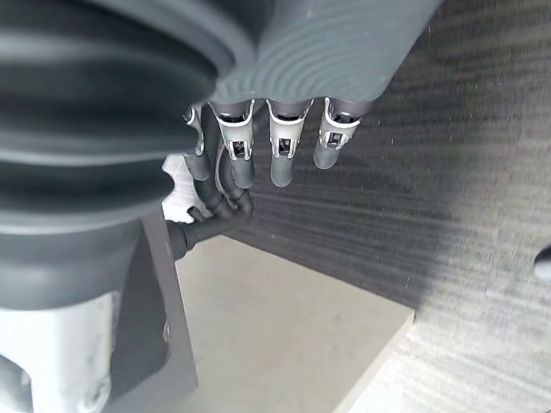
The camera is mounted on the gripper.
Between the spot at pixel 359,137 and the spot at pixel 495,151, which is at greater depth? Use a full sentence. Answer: Of the spot at pixel 359,137 and the spot at pixel 495,151, the camera is farther from the spot at pixel 359,137.
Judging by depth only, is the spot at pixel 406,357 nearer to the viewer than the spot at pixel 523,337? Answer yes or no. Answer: No.
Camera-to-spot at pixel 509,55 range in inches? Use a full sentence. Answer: From the viewpoint of this photo, the spot at pixel 509,55 is 20 in away.
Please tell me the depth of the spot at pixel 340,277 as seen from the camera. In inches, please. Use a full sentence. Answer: The spot at pixel 340,277 is at a depth of 36 in.
